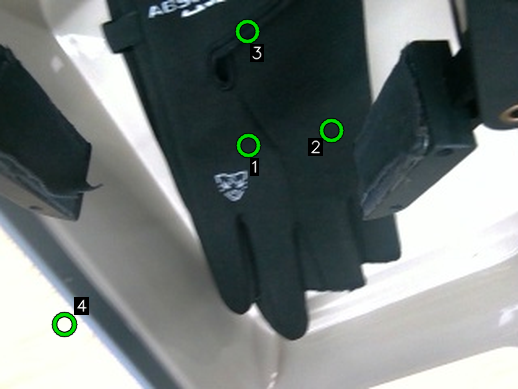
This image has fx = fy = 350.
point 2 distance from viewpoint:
0.18 meters
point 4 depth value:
0.26 meters
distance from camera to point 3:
0.16 meters
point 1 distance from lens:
0.19 meters
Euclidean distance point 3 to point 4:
0.24 meters
